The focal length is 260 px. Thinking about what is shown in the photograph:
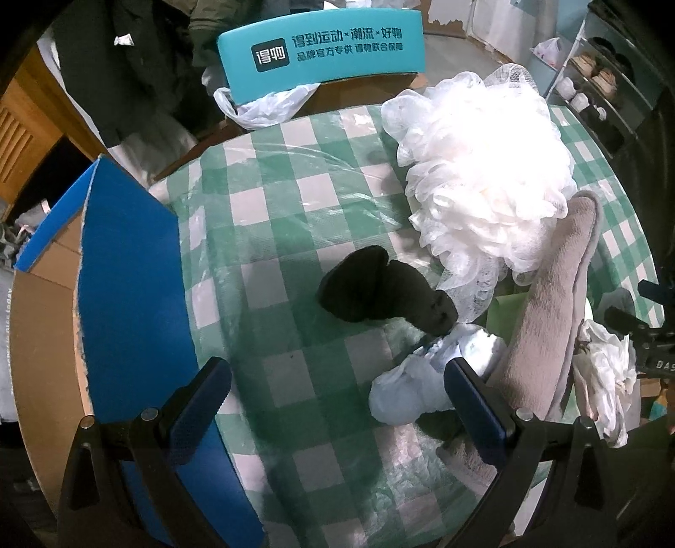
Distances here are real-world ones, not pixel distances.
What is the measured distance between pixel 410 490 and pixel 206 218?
0.27 metres

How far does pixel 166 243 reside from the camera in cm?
18.3

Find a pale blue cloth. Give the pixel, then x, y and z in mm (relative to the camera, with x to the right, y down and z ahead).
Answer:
(422,379), at (50, 56, 138)

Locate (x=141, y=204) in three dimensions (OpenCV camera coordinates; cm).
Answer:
(-15.3, -6.3, 15.4)

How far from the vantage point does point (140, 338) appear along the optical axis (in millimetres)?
119

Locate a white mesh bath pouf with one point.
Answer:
(484, 168)

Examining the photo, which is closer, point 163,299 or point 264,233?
point 163,299

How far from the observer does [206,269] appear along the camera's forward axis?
18.6 cm

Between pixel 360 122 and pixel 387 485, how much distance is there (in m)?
0.32

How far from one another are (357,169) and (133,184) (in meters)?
0.19

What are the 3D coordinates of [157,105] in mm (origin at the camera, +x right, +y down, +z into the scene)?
(-334, -333, 306)

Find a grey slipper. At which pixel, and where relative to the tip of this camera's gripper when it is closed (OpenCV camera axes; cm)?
(553,304), offset (11.5, -2.4, -3.0)

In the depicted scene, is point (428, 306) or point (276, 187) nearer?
point (428, 306)

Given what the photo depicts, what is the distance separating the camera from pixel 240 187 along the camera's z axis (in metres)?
0.20

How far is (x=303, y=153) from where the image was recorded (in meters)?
0.21

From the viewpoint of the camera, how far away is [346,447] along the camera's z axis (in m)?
0.15

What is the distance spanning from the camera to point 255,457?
151 millimetres

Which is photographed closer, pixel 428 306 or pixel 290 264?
pixel 428 306

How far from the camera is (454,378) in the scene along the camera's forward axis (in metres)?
0.10

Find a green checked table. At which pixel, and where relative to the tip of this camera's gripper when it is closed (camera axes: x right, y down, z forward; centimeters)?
[274, 210], offset (-5.0, -9.5, 7.1)

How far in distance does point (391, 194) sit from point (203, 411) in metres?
0.21
